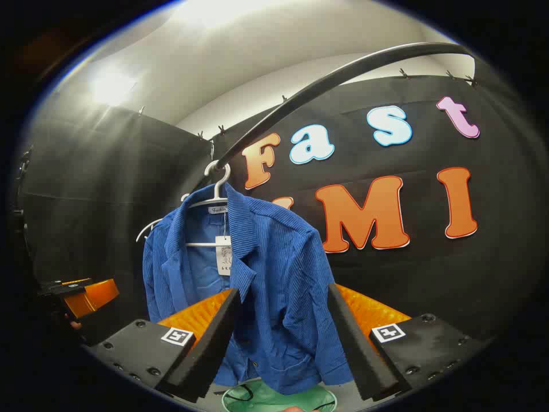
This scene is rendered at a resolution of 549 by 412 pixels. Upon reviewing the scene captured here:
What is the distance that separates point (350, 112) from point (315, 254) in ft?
2.768

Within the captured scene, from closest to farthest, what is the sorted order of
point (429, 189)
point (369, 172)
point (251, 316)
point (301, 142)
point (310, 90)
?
point (310, 90) → point (251, 316) → point (429, 189) → point (369, 172) → point (301, 142)

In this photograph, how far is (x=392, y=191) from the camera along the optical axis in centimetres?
59.7

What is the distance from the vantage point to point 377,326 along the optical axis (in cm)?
6.8

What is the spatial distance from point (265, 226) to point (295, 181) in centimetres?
58.5

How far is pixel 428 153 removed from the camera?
511mm

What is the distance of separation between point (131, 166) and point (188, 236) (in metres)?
0.814

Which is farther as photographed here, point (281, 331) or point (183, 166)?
point (183, 166)

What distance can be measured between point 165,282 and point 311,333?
1.124ft

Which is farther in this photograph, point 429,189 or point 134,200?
point 134,200

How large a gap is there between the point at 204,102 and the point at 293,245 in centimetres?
275.6

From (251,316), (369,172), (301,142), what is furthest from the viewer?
(301,142)

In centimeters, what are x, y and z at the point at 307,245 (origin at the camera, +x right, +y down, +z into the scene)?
(5.9, 7.9, 31.2)

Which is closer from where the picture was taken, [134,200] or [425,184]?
[425,184]

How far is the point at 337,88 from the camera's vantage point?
0.825m

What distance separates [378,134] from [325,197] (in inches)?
16.40

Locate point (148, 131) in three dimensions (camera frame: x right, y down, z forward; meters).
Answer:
(-0.827, -0.555, 0.879)

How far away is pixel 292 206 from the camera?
2.825ft

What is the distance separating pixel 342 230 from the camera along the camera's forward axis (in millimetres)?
703

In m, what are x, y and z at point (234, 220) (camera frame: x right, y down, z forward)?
(-0.072, 0.028, 0.318)

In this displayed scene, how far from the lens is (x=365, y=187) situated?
66.6 cm

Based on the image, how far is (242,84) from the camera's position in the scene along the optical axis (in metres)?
1.883

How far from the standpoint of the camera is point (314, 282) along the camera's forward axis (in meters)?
0.292
